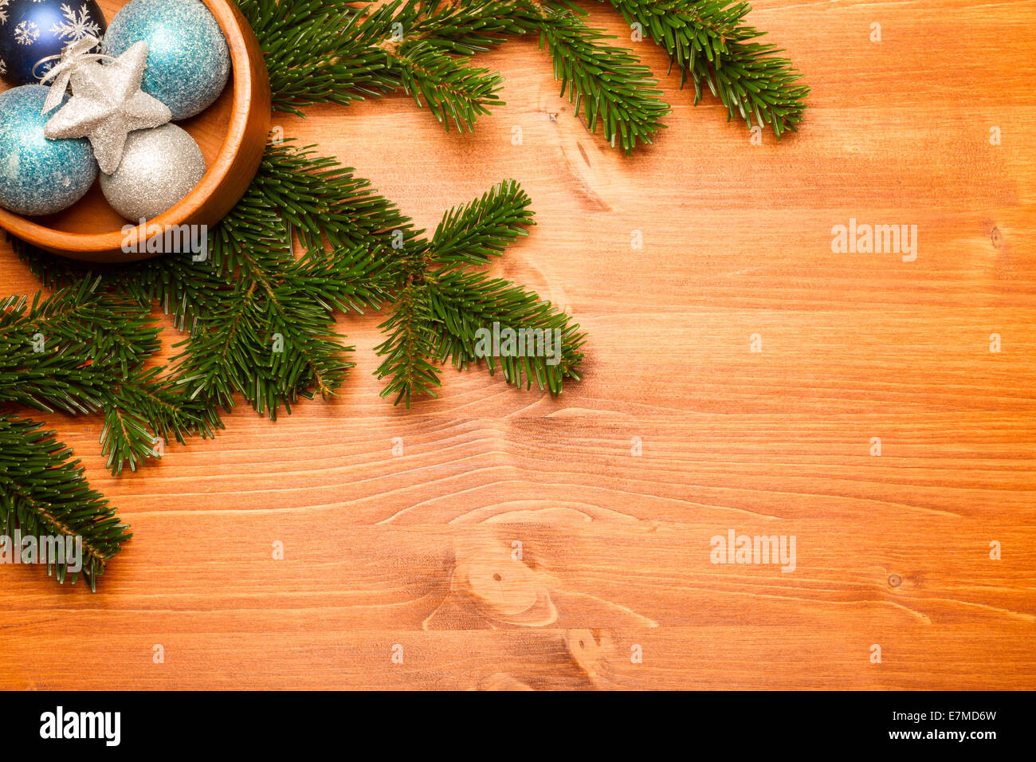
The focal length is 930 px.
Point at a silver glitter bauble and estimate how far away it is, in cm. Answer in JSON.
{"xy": [154, 172], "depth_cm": 51.2}
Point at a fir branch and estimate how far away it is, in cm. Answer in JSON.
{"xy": [473, 305], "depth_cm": 55.6}
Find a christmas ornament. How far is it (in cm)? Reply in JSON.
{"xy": [103, 100], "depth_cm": 49.9}
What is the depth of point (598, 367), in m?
0.587
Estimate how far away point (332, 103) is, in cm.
58.8
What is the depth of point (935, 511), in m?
0.586
